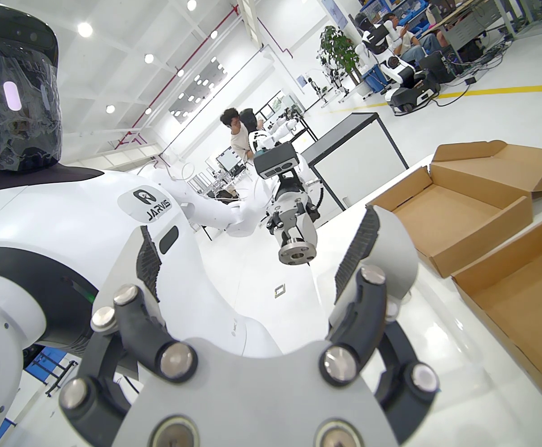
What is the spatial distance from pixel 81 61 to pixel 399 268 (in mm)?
5169

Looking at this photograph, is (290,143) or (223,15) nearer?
(290,143)

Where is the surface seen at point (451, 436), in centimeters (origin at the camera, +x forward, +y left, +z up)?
(27.6, -24.7, -29.2)

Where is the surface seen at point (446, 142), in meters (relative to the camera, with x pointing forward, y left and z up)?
(2.060, -1.711, 0.782)

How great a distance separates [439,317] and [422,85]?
12.834 ft

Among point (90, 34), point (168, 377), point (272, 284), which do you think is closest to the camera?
point (168, 377)

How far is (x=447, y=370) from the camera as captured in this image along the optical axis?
0.337 meters

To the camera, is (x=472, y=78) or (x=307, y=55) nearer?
(x=472, y=78)

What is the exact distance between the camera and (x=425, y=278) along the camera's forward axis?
1.567 ft

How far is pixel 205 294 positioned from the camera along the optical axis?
0.406m

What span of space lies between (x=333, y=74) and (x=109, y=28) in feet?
13.364

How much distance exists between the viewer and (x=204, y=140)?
221.63 inches

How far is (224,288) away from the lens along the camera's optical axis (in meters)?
2.744

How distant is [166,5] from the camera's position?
3.393 m

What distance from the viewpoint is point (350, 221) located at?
33.09 inches

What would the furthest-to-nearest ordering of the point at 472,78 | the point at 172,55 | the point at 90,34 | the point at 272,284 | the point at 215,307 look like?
the point at 172,55 → the point at 90,34 → the point at 472,78 → the point at 272,284 → the point at 215,307

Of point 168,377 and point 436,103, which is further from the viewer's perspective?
point 436,103

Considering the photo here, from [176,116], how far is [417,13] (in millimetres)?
5778

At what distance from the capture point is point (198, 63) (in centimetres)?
515.3

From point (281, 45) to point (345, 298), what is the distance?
6229mm

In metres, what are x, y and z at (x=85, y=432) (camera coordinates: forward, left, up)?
(0.044, 0.042, -0.048)

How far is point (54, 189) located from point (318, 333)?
1.472 m

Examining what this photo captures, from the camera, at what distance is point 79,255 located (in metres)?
0.233
